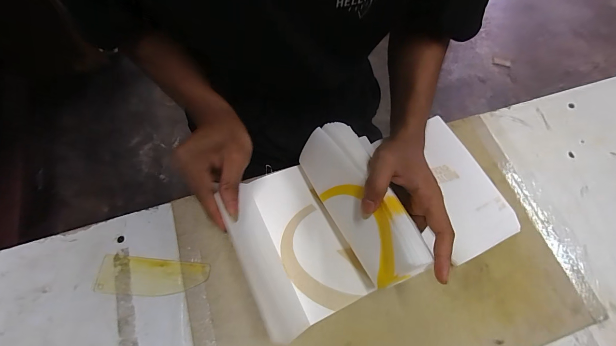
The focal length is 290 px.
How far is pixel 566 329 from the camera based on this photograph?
319mm

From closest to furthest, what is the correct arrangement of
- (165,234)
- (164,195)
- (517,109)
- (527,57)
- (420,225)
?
(420,225), (165,234), (517,109), (164,195), (527,57)

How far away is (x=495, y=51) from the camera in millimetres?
1569

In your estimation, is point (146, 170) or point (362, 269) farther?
point (146, 170)

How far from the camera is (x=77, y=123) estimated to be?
3.761 ft

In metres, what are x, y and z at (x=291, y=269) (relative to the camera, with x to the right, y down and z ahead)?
(-0.019, 0.106, 0.317)

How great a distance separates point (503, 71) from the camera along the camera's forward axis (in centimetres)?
147.9

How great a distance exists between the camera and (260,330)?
1.003 ft

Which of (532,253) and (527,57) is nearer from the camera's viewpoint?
(532,253)

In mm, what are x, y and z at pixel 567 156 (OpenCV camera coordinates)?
(370, -23, 418)

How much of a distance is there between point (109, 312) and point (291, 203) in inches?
9.07

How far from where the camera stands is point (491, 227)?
0.351 meters

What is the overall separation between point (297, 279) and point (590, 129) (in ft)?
1.599

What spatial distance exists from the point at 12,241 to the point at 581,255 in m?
1.209

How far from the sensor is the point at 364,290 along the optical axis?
12.43 inches

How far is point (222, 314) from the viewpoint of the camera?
311 mm

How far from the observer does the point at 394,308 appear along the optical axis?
1.045ft

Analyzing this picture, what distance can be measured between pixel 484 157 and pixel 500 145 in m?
0.039

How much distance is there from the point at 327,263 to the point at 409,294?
100mm

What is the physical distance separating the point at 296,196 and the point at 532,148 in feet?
1.134

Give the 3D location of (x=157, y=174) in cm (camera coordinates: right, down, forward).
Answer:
(-59.4, 1.0, 114.2)

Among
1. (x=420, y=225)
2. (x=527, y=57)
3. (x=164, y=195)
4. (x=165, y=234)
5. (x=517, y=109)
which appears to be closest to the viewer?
(x=420, y=225)

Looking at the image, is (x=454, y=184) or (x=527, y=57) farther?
(x=527, y=57)
